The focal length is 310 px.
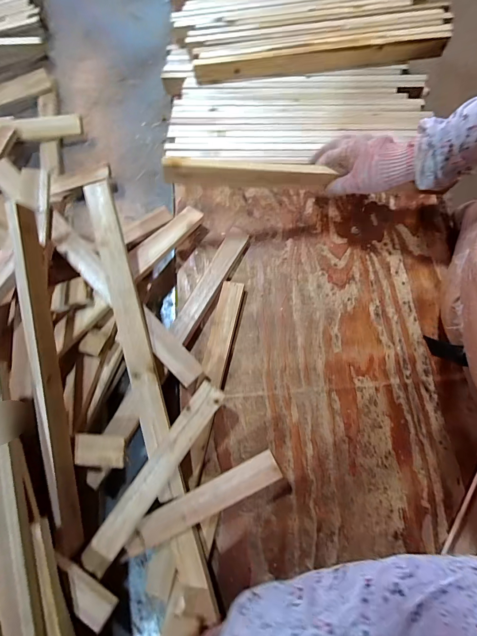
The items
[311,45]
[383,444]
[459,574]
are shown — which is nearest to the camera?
[459,574]

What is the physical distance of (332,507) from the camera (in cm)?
47.0

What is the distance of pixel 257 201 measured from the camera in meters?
0.62

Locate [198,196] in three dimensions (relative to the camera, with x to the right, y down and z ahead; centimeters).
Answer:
(-8.0, -24.1, 62.3)

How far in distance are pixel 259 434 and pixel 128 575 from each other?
0.28m

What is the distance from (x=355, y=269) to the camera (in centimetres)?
56.9

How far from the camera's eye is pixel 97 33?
81.1cm

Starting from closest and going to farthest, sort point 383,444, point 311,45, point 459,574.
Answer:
point 459,574
point 383,444
point 311,45

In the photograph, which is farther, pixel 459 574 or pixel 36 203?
pixel 36 203

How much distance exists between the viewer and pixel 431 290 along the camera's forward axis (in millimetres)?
548

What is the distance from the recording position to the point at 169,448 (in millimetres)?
444

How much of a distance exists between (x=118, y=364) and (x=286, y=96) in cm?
60.8

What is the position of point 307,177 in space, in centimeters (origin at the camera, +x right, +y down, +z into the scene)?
(11.0, -22.3, 49.8)

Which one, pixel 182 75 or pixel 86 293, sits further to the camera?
pixel 182 75

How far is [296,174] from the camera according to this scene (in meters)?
0.49

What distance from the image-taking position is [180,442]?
44.5 cm

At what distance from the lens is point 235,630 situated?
0.33 metres

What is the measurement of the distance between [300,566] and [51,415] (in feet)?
1.37

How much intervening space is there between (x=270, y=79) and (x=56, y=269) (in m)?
0.57

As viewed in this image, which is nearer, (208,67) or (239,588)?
(239,588)

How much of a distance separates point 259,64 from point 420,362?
635mm

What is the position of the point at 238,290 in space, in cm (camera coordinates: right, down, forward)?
(0.0, -4.8, 54.6)

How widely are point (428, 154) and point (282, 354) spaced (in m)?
0.35
